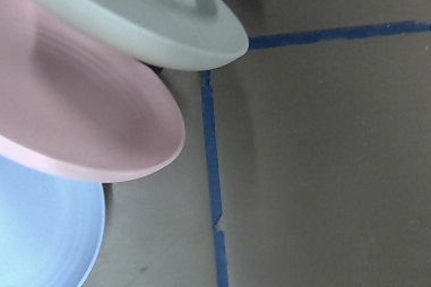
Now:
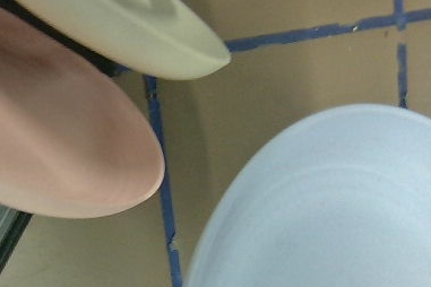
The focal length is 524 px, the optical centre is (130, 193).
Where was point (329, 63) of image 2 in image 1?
[397, 62]
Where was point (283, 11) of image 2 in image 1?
[351, 7]
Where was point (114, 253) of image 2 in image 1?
[163, 225]
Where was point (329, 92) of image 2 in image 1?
[396, 90]
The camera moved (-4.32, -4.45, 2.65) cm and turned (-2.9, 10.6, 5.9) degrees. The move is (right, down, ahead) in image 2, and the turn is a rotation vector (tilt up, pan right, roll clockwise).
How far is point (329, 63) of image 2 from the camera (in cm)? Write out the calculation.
In image 1: (397, 62)
Lens distortion: small
With the camera's turn undone = (397, 62) rotated by (2.9, -10.6, -5.9) degrees = (272, 23)
Parallax in x = 272 - 329 = -57 px
Pixels from centre = 272 - 130 = 142 px
Depth = (focal length · move right - pixels from centre · move ahead) / parallax = (524 · (-4.32) - 142 · 2.65) / (-57) = (-2263.68 - 376.3) / (-57) = -2639.98 / (-57) = 46.3 cm
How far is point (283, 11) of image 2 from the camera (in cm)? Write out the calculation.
In image 1: (351, 7)
Lens distortion: small
With the camera's turn undone = (351, 7) rotated by (2.9, -10.6, -5.9) degrees = (227, -29)
Parallax in x = 227 - 283 = -56 px
Pixels from centre = 227 - 130 = 97 px
Depth = (focal length · move right - pixels from centre · move ahead) / parallax = (524 · (-4.32) - 97 · 2.65) / (-56) = (-2263.68 - 257.05) / (-56) = -2520.73 / (-56) = 45.0 cm
